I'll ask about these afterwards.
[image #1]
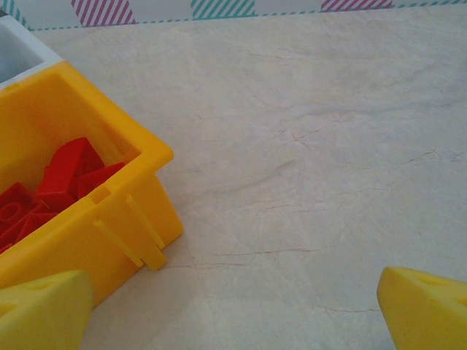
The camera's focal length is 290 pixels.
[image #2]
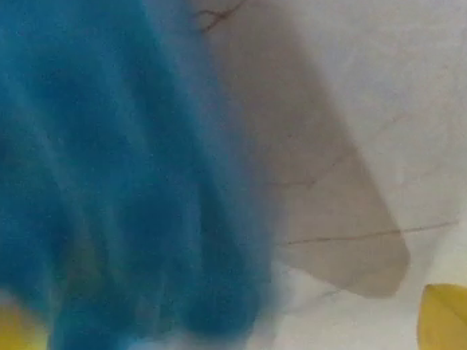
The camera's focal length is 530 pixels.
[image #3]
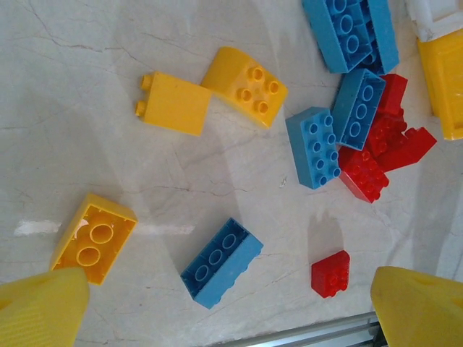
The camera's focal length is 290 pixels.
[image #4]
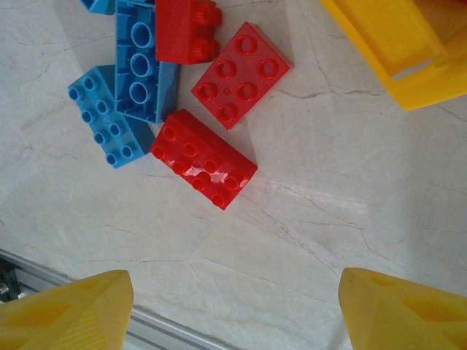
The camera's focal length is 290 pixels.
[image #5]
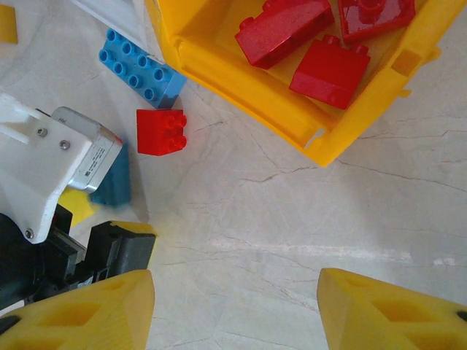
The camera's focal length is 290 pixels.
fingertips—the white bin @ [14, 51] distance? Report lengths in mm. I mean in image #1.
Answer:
About 273 mm.
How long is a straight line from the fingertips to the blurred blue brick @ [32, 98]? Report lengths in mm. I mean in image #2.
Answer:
About 53 mm from the blurred blue brick @ [32, 98].
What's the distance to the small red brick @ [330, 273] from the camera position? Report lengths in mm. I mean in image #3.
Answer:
290 mm, roughly.
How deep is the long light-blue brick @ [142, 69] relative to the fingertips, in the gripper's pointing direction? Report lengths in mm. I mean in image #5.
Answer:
149 mm along the approach axis.
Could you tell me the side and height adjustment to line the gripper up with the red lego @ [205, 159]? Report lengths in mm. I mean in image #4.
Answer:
17 mm to the left and 5 mm up in the gripper frame.
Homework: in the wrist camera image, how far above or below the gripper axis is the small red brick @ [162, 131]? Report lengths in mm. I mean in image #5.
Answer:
12 mm up in the wrist view.
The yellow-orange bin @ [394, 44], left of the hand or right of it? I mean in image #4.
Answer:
My answer: right.
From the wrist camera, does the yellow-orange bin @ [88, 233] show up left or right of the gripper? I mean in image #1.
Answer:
Left, no doubt.
